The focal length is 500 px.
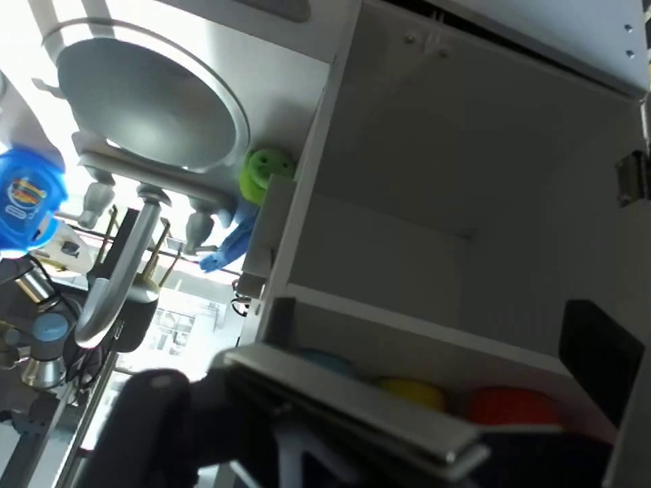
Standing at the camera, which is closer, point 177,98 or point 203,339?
point 177,98

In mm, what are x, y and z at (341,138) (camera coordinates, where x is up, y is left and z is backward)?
(109, -17, -514)

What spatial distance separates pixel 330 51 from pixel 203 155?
17.3cm

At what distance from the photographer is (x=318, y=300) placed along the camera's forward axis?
261 mm

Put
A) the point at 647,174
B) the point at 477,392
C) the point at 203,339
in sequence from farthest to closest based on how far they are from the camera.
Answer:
the point at 203,339, the point at 647,174, the point at 477,392

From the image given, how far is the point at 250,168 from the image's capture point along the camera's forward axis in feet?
1.351

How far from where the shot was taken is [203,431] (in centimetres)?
10.5

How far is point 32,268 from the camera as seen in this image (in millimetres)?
1717

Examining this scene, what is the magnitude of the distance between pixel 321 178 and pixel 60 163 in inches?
10.80

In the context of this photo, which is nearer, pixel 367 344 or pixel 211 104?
pixel 367 344

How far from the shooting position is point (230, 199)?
51.4cm

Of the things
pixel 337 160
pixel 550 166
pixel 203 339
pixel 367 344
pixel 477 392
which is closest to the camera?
pixel 367 344

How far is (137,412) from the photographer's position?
0.094 metres

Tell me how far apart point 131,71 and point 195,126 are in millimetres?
64

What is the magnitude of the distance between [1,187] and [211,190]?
20.0 centimetres

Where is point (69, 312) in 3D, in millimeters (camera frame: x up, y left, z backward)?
(-238, 892, -1756)

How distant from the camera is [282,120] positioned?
1.281 ft

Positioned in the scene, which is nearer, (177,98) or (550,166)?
(177,98)

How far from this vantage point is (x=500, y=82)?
41.6 cm

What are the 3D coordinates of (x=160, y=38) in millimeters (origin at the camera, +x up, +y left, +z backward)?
(139, 112, -340)

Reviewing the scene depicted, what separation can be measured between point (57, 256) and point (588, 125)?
254.7 cm

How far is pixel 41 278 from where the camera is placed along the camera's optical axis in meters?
1.734

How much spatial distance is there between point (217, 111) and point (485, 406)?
0.960ft
